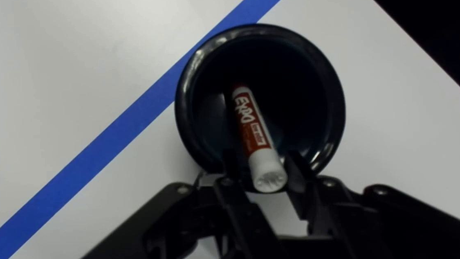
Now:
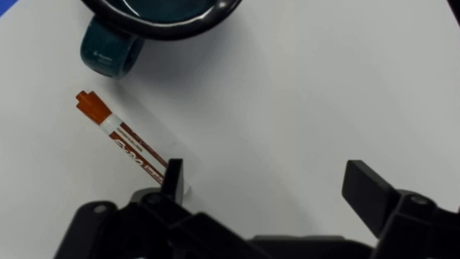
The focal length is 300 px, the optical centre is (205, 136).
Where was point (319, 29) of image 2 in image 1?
[380, 152]
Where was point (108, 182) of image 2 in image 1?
out of view
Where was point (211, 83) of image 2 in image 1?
[287, 212]
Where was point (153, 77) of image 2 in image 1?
hidden
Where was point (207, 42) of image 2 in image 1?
hidden
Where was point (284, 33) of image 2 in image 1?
[348, 159]
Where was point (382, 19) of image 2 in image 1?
[435, 137]
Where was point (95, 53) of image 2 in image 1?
hidden
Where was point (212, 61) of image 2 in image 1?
hidden
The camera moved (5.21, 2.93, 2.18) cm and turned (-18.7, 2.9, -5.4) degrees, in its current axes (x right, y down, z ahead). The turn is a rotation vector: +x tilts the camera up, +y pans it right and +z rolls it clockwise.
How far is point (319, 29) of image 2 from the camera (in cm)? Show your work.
Match in image 1: (380, 152)
Lens distortion: small
Without the rotation = (380, 152) rotated by (18.7, -2.9, 5.4) degrees = (367, 69)
Parallax in x = 367 − 319 = 48 px
Pixels from centre = 367 − 205 = 162 px
Depth = (focal length × move right − pixels from centre × move ahead) / parallax = (300 × 5.21 − 162 × 2.18) / 48 = (1563 − 353.16) / 48 = 1209.84 / 48 = 25.2 cm
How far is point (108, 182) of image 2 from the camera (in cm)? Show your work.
Match in image 1: out of view, so can't triangulate
Depth ≈ 27.5 cm
